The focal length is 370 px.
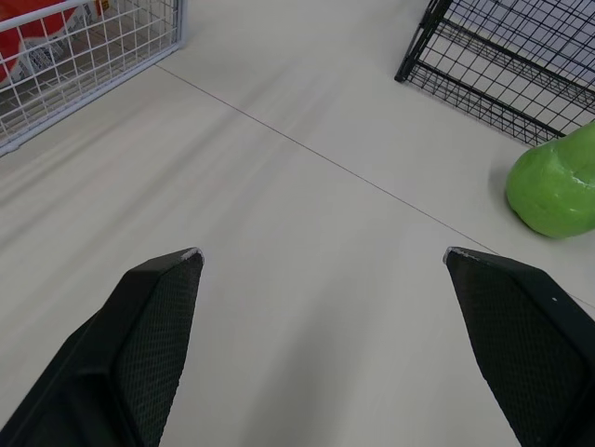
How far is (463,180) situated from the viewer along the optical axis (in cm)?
30.6

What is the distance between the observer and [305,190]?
25.2 cm

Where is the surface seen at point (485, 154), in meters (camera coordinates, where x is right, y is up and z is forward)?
(0.173, 0.066, 0.335)

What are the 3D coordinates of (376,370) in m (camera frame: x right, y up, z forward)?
(0.040, -0.075, 0.188)

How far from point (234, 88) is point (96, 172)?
0.432 ft

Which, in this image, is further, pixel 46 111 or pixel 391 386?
pixel 46 111

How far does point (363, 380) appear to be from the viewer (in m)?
0.18

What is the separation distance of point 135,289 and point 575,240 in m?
0.35

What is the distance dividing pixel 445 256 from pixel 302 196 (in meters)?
0.15

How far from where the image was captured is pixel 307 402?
0.562ft

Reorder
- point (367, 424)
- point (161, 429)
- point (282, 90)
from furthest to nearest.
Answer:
1. point (282, 90)
2. point (367, 424)
3. point (161, 429)

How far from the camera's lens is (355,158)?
0.932 feet

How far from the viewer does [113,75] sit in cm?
27.2

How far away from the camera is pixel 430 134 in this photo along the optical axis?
33.0 cm

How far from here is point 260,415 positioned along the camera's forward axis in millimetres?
162

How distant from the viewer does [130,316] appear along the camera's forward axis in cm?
6.3

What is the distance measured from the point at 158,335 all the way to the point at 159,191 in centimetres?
16.6

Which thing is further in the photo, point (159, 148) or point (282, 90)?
point (282, 90)

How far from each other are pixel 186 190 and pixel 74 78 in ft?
0.39

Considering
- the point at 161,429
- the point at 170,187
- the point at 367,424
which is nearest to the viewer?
the point at 161,429

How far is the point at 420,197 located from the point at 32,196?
25.3 centimetres

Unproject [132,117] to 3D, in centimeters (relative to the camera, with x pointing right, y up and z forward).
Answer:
(-11.5, 7.4, 24.8)
